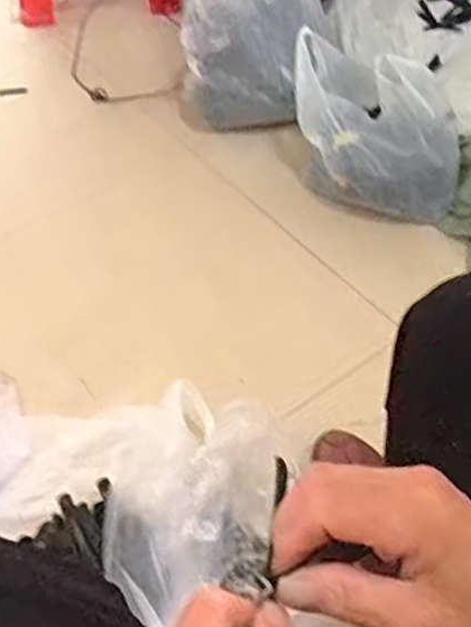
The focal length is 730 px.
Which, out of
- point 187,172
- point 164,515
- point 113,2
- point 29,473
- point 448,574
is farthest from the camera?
point 113,2

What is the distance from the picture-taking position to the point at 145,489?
0.89m

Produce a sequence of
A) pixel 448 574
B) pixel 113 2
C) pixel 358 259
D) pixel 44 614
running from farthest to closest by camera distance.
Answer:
1. pixel 113 2
2. pixel 358 259
3. pixel 44 614
4. pixel 448 574

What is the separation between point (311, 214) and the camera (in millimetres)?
1312

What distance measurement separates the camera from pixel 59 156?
4.929 ft

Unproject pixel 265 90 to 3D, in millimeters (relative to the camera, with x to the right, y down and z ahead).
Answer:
(57, -429, 1383)

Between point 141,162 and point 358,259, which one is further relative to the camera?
point 141,162

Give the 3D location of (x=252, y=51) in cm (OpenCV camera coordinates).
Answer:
(3.4, -51.3, 140.7)

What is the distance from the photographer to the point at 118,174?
1.39 m

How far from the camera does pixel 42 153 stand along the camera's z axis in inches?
59.87

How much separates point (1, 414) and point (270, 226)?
1.784 feet

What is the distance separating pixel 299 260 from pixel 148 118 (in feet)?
1.66

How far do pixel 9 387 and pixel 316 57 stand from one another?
776 millimetres

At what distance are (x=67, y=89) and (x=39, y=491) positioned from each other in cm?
103.7

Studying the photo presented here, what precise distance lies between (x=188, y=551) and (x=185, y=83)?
1.00 meters

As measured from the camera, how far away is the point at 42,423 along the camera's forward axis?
1040mm

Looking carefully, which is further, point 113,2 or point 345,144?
point 113,2

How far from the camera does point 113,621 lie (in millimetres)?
479

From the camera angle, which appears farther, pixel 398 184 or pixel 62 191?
pixel 62 191

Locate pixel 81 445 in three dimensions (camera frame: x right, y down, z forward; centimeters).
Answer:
(-21.2, 18.2, 102.1)

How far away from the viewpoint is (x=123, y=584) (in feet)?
2.75

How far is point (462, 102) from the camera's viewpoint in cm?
130.4

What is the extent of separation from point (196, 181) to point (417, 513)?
3.710ft
